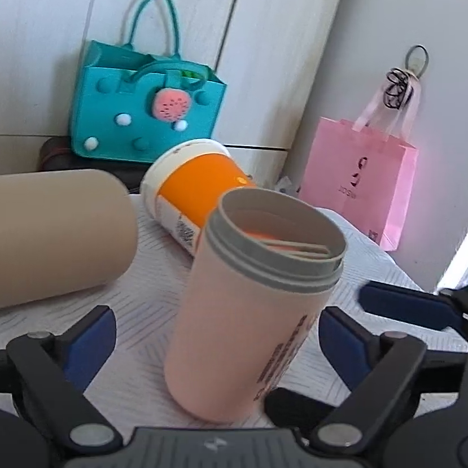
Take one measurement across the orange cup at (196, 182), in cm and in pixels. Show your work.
True size ≈ 8.0 cm
Edge pixels: (159, 224), (226, 149)
Size in the image = √((226 - 159)² + (224 - 149)²) = 101 px
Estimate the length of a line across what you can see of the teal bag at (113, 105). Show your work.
True size ≈ 27.7 cm
Edge pixels: (68, 134), (187, 60)
Size in the image = √((187 - 68)² + (134 - 60)²) = 140 px
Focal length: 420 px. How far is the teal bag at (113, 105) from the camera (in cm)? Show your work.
Depth = focal length · true size / size in the image = 420 · 27.7 / 140 = 83.1 cm
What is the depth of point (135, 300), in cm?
26.9
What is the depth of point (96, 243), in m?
0.23
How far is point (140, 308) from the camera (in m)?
0.26
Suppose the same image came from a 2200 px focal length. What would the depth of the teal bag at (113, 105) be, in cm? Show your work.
Depth = focal length · true size / size in the image = 2200 · 27.7 / 140 = 435.3 cm
